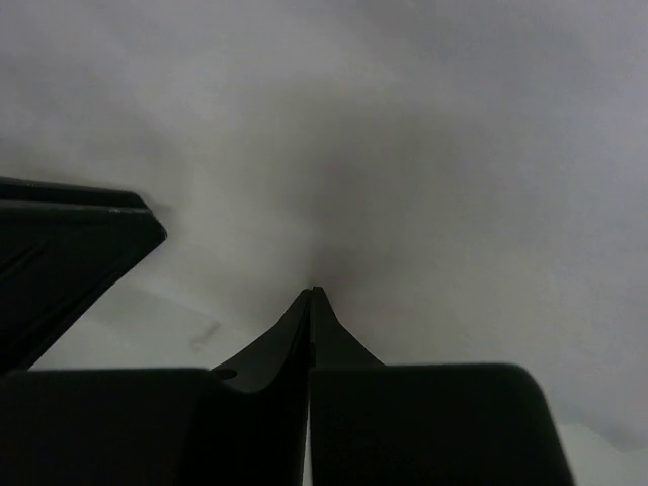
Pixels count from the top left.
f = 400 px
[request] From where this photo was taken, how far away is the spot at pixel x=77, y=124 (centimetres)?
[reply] It's 18.7cm away.
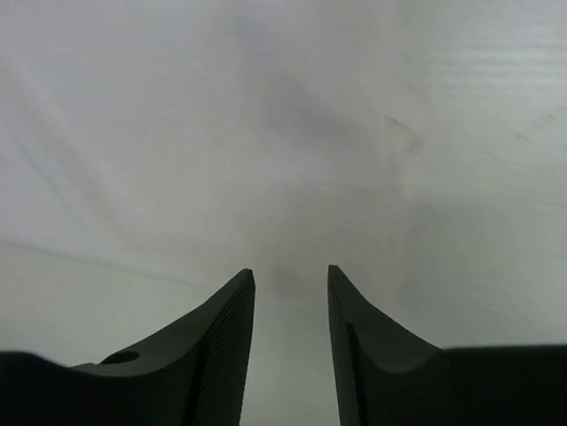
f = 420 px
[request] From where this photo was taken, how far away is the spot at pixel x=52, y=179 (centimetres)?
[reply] It's 24.3cm away.
